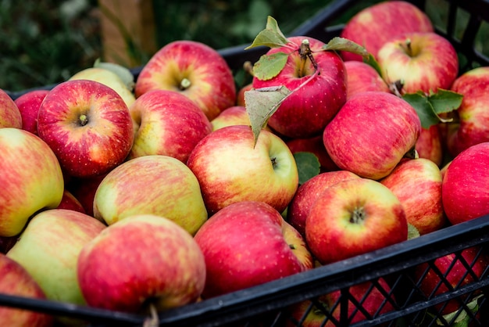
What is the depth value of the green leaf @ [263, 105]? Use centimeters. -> I'd estimate 59.7cm.
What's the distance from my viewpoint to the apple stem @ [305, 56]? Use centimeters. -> I'd say 64.6cm.
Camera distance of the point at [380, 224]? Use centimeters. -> The camera is 53.4cm from the point at [380, 224].
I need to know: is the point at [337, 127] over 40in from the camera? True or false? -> False
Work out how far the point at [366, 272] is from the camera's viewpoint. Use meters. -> About 0.509m from the camera.
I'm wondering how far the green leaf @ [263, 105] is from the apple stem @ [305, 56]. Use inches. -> Around 2.8in, point to point.
